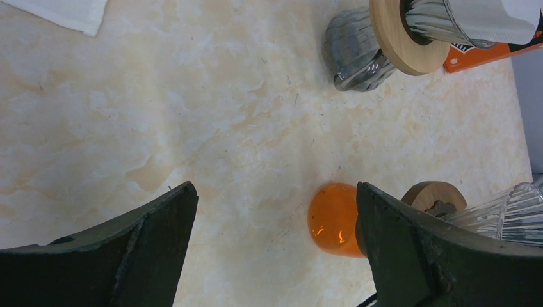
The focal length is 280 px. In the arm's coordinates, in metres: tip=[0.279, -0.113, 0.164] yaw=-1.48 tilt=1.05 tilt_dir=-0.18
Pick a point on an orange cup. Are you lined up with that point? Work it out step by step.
Orange cup: pixel (332, 215)
Spot straight below the gripper: (212, 187)
Offset right in the image ≈ 0.137 m
Offset up in the image ≈ -0.032 m
Image right, in the arm's axes = (cos(yaw), sin(yaw)) = (cos(-1.48), sin(-1.48)) = (0.091, -0.996)
Image up, in the arm's axes = (-sin(yaw), cos(yaw)) = (0.996, 0.091)
Move = offset right × image right + offset up × image up = 0.137 × (0.091, -0.996) + (-0.032) × (0.996, 0.091) = (-0.019, -0.139) m
Goal = tip + move = (0.279, -0.113) + (-0.019, -0.139) = (0.260, -0.252) m
Length of the move = √((-0.019)² + (-0.139)²) = 0.140 m
Lined up (within 0.02 m)? 0.140 ≥ 0.02, so no
